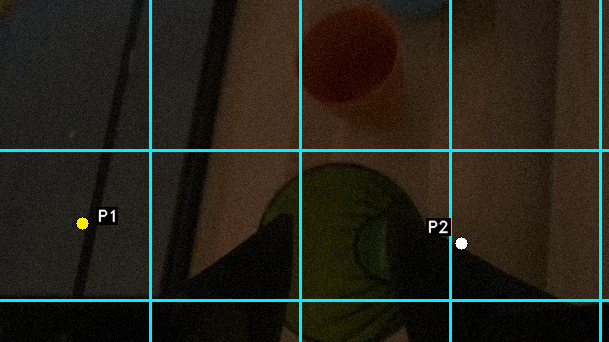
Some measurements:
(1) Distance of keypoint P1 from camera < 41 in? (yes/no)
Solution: No
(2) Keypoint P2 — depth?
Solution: 11.5 in
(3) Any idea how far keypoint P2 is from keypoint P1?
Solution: 61.5 in
